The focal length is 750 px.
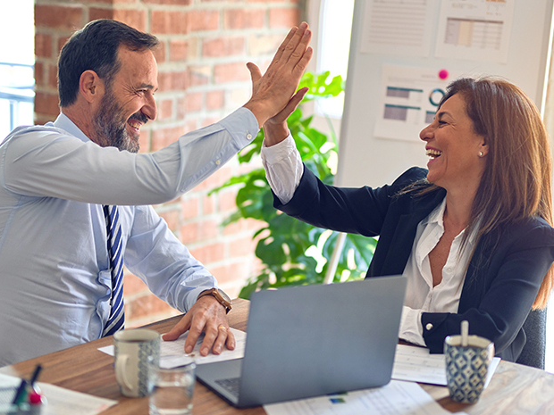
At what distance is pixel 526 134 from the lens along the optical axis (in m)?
1.76

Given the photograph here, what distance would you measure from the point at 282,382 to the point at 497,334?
528 millimetres

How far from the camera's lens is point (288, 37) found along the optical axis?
1.64 meters

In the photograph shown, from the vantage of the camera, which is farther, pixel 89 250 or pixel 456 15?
pixel 456 15

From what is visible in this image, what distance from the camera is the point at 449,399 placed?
125 cm

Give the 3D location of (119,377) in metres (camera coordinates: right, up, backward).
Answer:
(-0.25, -0.27, -1.19)

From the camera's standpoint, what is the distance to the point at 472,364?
122 centimetres

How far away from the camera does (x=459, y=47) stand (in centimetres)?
239

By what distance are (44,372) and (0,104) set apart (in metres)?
2.07

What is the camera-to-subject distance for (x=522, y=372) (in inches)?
55.6

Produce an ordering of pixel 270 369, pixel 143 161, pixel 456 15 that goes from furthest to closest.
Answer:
pixel 456 15 > pixel 143 161 > pixel 270 369

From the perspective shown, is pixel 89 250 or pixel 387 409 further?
pixel 89 250

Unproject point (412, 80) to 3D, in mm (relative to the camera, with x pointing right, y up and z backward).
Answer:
(446, 418, -2470)

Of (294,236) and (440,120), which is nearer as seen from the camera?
(440,120)

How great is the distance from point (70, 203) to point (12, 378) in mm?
484

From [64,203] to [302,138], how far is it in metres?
1.39

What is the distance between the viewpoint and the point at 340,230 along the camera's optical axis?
2037 millimetres

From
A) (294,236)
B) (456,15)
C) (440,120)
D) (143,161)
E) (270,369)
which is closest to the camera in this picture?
(270,369)

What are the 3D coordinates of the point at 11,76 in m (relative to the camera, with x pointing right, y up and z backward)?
(-1.07, 0.53, -3.02)

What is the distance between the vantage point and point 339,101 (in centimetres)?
334

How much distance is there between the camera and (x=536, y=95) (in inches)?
90.3

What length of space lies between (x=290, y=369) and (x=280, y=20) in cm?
232

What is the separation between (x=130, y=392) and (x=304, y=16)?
2.50m
